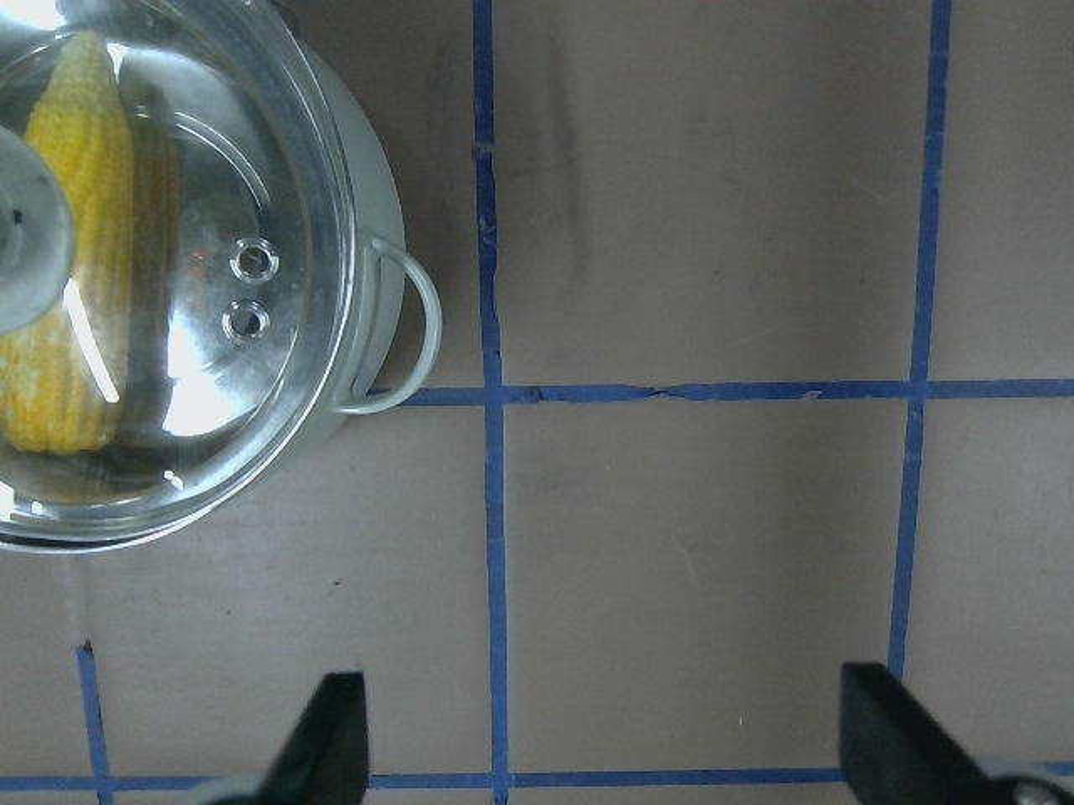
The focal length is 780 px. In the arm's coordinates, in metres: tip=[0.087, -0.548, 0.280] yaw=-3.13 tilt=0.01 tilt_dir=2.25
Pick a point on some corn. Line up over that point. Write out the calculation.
Corn: at (64, 361)
Going straight down, the gripper lands at: (561, 449)
Offset right in the picture ≈ -0.218 m
Offset up in the picture ≈ 0.061 m
Picture right, in the arm's axes = (cos(yaw), sin(yaw)) = (cos(-3.13), sin(-3.13)) = (-1.000, -0.012)
Picture up, in the arm's axes = (-sin(yaw), cos(yaw)) = (0.012, -1.000)
Move = offset right × picture right + offset up × picture up = -0.218 × (-1.000, -0.012) + 0.061 × (0.012, -1.000) = (0.219, -0.058) m
Goal = tip + move = (0.087, -0.548) + (0.219, -0.058) = (0.306, -0.606) m
Distance to move = √(0.219² + (-0.058)²) = 0.227 m
Lined up already (within 0.02 m)? 0.227 ≥ 0.02, so no
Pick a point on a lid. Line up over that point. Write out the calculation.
Lid: at (177, 319)
Going straight down, the gripper lands at: (561, 449)
Offset right in the picture ≈ -0.182 m
Offset up in the picture ≈ 0.077 m
Picture right, in the arm's axes = (cos(yaw), sin(yaw)) = (cos(-3.13), sin(-3.13)) = (-1.000, -0.012)
Picture up, in the arm's axes = (-sin(yaw), cos(yaw)) = (0.012, -1.000)
Move = offset right × picture right + offset up × picture up = -0.182 × (-1.000, -0.012) + 0.077 × (0.012, -1.000) = (0.183, -0.075) m
Goal = tip + move = (0.087, -0.548) + (0.183, -0.075) = (0.270, -0.623) m
Distance to move = √(0.183² + (-0.075)²) = 0.198 m
Lined up already (within 0.02 m)? 0.198 ≥ 0.02, so no
